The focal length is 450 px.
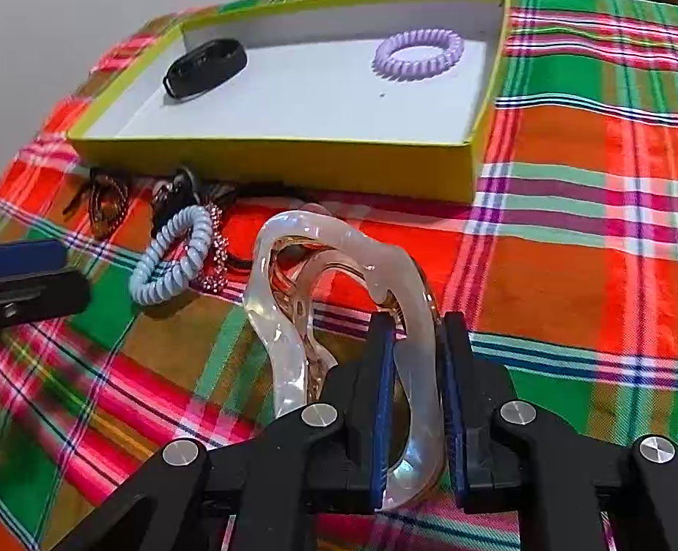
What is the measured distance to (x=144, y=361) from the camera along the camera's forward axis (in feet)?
0.608

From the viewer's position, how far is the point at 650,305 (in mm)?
131

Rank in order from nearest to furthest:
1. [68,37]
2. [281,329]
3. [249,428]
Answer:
[281,329] → [249,428] → [68,37]

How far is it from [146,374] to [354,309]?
0.315ft

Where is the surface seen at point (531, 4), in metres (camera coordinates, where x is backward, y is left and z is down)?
(-0.257, -0.133, -0.192)

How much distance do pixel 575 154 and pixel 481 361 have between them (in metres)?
0.135

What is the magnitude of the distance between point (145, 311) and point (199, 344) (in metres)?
0.039

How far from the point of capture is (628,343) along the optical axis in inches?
5.01

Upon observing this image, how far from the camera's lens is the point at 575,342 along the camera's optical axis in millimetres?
134

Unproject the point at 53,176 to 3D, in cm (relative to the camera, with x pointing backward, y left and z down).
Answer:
(-30.9, 23.7, -6.9)

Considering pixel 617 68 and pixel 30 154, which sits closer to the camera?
pixel 617 68

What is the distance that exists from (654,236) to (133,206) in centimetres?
27.1

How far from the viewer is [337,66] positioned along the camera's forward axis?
0.268 metres

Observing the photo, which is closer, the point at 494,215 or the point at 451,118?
the point at 494,215

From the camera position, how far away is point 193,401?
0.556 ft

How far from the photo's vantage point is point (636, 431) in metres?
0.113

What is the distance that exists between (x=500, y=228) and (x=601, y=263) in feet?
0.140

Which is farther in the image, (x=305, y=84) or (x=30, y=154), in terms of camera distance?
(x=30, y=154)

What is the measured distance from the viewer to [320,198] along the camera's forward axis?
0.678ft

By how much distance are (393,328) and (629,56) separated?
23.0 centimetres

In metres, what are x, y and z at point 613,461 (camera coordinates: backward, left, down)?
(-0.063, -0.045, 0.034)

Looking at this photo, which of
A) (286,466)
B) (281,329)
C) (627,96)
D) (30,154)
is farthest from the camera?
(30,154)

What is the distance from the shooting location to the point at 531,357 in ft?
0.453
